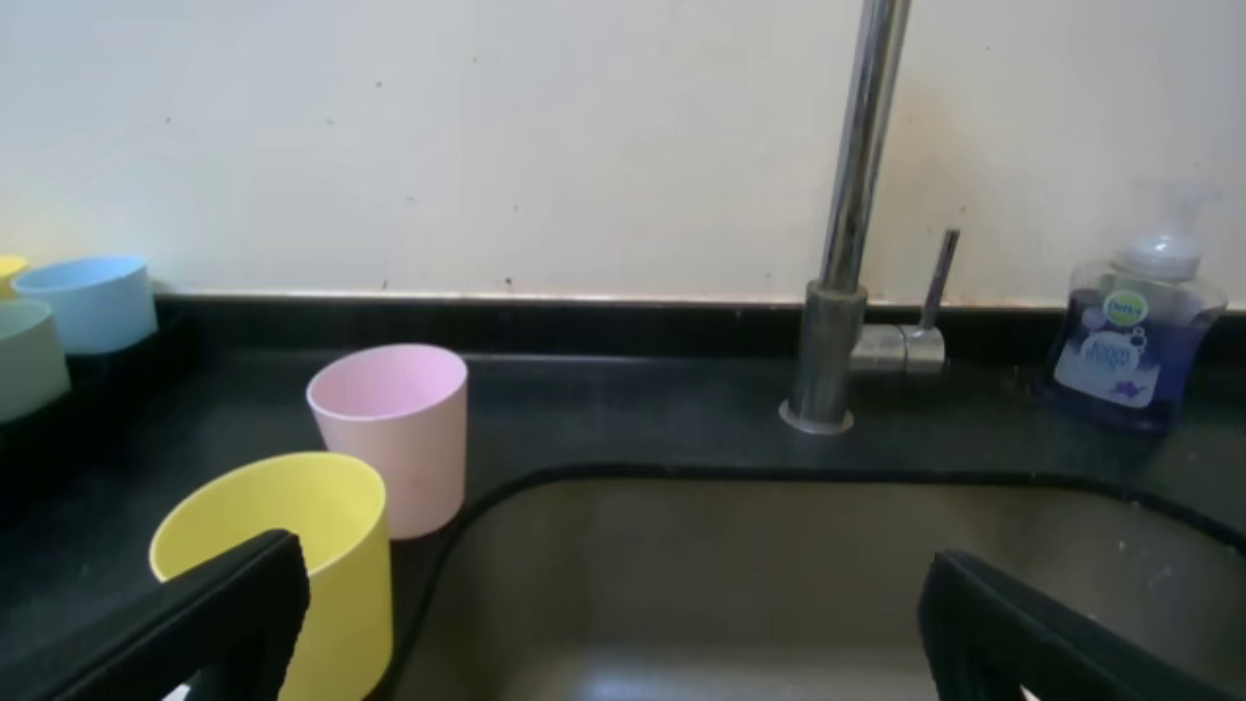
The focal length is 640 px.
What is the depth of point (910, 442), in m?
0.414
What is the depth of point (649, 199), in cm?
49.1
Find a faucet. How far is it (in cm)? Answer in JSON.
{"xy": [845, 347], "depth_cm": 40.8}
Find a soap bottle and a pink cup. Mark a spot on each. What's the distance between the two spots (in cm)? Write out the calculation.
Soap bottle: at (1143, 308), depth ≈ 42.0 cm
Pink cup: at (386, 398), depth ≈ 35.3 cm
Difference in the image plane ≈ 48.0 cm
Depth difference = 42.0 - 35.3 = 6.7 cm
Total distance = √(difference in the image plane² + depth difference²) = √(48.0² + 6.7²) = 48.5 cm
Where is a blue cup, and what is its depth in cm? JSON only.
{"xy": [92, 291], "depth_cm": 43.4}
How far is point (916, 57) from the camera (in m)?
0.444
